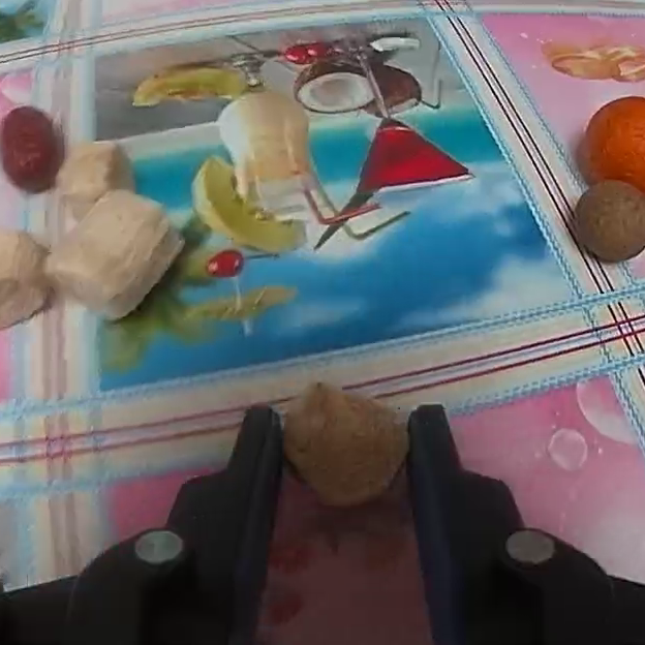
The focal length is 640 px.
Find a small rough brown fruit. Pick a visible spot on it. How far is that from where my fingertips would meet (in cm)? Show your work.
Where the fingertips would meet: pixel (339, 427), depth ≈ 13.1 cm
Small rough brown fruit: pixel (348, 460), depth ≈ 11.3 cm
Ahead = object depth − fingertip depth = 11.3 − 13.1 = -1.8 cm
Right of the fingertips ≈ 0.2 cm
Down from the fingertips ≈ 0.2 cm
Total distance = √(ahead² + right² + down²) = √((-1.8)² + 0.2² + 0.2²) = 1.8 cm
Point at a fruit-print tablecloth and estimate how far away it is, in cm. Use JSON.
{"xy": [455, 336], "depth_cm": 15.3}
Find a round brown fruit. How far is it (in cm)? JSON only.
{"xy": [612, 222], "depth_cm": 15.9}
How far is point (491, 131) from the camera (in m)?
0.196
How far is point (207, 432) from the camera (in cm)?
13.4
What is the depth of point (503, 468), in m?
0.134
